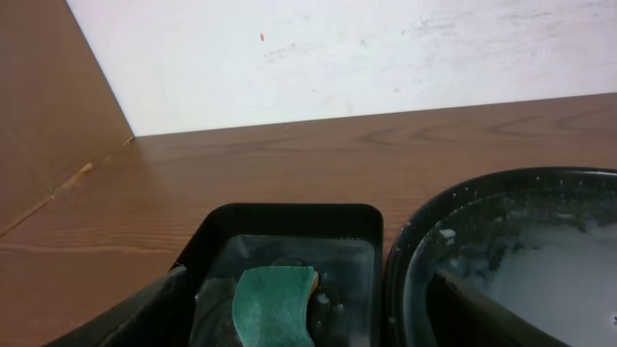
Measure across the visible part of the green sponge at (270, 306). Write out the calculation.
True size ≈ 5.9 cm
Edge pixels: (232, 306), (306, 306)
Apparent size = 306 - 232 = 74 px
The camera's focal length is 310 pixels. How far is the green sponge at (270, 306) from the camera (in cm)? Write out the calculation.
Distance = focal length * true size / apparent size = 310 * 5.9 / 74 = 24.7 cm
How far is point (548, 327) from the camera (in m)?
0.225
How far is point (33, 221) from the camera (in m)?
0.473
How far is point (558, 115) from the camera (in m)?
0.486
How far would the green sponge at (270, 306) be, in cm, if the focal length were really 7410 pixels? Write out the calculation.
Distance = focal length * true size / apparent size = 7410 * 5.9 / 74 = 590.8 cm
